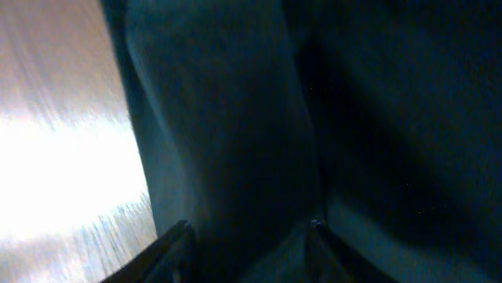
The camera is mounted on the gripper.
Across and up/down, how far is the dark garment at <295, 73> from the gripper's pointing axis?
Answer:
30 mm right, 42 mm up
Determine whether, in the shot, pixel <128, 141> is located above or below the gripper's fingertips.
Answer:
above
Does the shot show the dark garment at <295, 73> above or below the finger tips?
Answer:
above
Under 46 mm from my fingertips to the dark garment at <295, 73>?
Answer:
no
